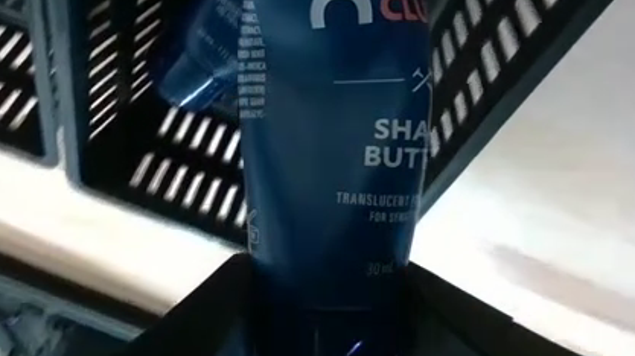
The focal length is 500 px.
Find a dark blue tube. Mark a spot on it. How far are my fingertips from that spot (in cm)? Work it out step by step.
Where the fingertips would meet: at (323, 278), depth ≈ 11.0 cm
Dark blue tube: at (332, 75), depth ≈ 7.8 cm
Forward = object depth − fingertip depth = 7.8 − 11.0 = -3.2 cm
Right of the fingertips ≈ -0.1 cm
Down from the fingertips ≈ -3.8 cm
Distance = √(forward² + right² + down²) = √((-3.2)² + (-0.1)² + (-3.8)²) = 5.0 cm
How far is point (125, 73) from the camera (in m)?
0.162
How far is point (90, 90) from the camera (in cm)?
14.8
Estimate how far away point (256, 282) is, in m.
0.094
